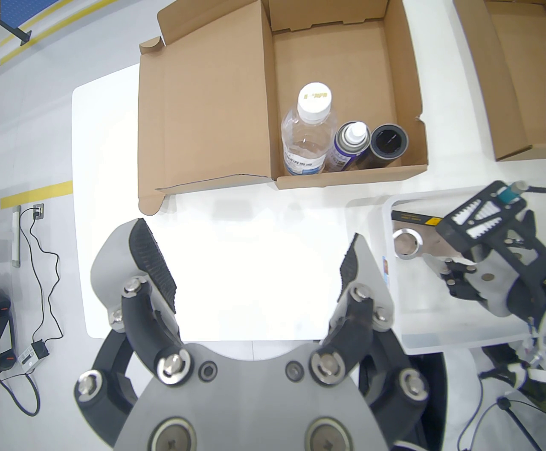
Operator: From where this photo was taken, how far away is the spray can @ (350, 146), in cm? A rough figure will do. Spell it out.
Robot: twenty-five centimetres
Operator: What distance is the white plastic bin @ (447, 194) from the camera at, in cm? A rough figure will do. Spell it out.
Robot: thirty-one centimetres
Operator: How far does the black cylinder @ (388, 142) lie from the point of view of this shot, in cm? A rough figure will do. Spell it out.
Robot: twenty-eight centimetres
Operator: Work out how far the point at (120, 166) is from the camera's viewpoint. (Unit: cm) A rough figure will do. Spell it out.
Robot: forty-three centimetres
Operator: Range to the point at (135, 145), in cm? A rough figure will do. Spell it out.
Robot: forty-two centimetres
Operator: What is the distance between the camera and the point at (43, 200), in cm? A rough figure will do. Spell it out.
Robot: one hundred forty-three centimetres
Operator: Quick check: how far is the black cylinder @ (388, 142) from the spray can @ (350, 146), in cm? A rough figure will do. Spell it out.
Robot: eight centimetres
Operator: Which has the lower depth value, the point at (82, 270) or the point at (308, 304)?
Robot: the point at (308, 304)
